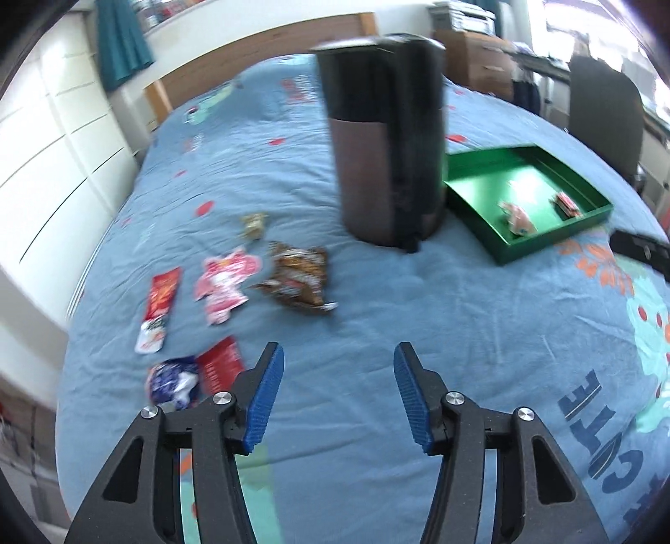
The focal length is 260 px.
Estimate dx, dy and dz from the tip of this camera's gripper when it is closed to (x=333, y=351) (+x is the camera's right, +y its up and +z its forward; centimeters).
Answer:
(-0.3, -2.9, 10.1)

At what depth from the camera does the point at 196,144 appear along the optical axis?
90.8cm

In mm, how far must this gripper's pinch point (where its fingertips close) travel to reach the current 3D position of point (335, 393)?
98

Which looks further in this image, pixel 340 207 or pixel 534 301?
pixel 340 207

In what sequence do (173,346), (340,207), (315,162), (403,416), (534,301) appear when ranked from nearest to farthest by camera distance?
(403,416), (534,301), (173,346), (340,207), (315,162)

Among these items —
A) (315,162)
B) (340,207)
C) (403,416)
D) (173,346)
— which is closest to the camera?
(403,416)

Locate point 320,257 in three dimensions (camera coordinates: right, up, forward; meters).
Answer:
(-0.016, 0.026, 0.272)

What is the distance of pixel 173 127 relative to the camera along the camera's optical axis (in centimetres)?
95.0

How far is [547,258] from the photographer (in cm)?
22.9

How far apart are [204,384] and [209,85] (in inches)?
68.97

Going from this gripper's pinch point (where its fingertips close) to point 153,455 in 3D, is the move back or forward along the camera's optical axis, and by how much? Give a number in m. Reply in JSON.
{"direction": "back", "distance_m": 0.086}

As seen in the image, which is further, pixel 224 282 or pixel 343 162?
pixel 224 282

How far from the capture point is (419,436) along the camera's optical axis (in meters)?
0.071

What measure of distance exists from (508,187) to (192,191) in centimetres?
66.9

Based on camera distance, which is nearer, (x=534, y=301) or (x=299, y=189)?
(x=534, y=301)

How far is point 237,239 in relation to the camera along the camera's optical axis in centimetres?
36.2

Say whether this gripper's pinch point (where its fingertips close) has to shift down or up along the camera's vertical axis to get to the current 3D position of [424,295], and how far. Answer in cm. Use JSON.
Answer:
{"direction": "up", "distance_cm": 2.2}

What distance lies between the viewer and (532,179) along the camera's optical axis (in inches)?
13.01

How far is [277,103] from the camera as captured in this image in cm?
85.0

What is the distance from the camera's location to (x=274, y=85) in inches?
33.07

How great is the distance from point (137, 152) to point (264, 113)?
1236mm

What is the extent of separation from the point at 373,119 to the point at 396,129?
0.022 metres

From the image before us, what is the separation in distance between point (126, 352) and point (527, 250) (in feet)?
1.818

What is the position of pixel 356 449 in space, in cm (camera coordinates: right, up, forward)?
(1.6, -13.3, 17.4)

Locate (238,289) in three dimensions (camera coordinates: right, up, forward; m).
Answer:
(-0.119, -0.008, 0.297)

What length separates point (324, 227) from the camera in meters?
0.338

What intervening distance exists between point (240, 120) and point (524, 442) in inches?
48.03
